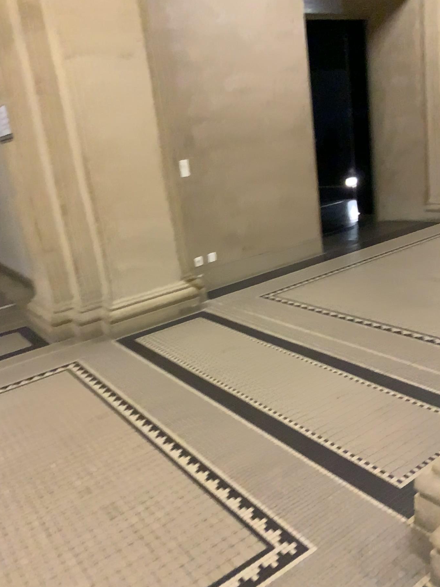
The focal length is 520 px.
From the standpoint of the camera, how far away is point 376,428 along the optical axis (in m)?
2.37

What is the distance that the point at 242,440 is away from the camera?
2448mm

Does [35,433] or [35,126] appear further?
[35,126]

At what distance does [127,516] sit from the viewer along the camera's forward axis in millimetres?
2051

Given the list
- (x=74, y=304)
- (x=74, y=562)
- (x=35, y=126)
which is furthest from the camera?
(x=74, y=304)

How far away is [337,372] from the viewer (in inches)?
117

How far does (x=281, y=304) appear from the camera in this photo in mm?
4226

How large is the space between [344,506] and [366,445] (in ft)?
1.29

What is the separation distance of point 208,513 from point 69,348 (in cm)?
229

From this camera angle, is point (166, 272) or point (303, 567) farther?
point (166, 272)

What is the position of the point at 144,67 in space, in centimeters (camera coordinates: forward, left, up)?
(387, 56, 170)

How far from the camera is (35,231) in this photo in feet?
13.8

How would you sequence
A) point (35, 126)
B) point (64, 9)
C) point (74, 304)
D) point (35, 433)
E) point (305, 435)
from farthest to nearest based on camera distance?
point (74, 304) > point (35, 126) > point (64, 9) > point (35, 433) > point (305, 435)

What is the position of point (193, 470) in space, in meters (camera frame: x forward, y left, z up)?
(2.28, 0.11, -0.77)

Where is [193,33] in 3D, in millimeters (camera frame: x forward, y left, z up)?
(4507, 231, 2279)

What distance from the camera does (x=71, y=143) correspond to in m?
3.78

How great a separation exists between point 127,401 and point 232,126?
2.99m

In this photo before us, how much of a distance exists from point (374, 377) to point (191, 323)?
166 centimetres

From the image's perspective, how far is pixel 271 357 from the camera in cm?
330

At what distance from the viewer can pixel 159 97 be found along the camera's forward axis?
4.33 meters

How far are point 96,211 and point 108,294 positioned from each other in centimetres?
66

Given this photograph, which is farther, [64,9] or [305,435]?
[64,9]

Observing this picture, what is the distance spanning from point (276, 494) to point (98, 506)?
724 millimetres
